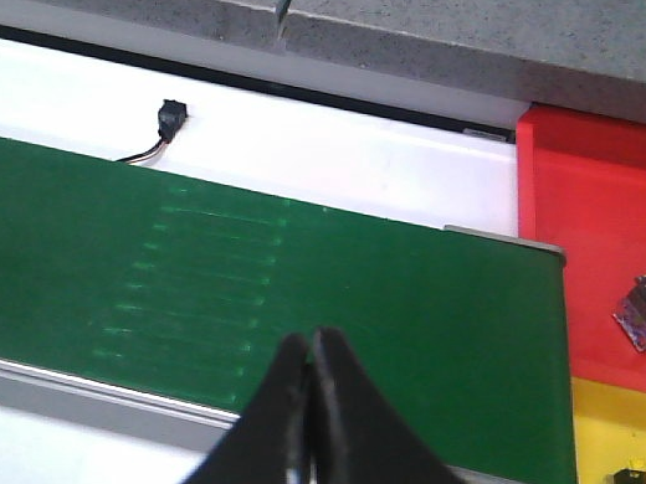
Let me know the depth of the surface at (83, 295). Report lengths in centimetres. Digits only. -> 34.5
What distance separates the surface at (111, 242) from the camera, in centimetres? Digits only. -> 36.7
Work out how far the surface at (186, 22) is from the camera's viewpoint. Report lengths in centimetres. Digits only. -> 50.9
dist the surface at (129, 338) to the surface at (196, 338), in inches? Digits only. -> 1.4
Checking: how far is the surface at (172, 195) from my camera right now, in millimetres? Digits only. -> 391
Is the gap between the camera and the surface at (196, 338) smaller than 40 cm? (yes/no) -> Yes.
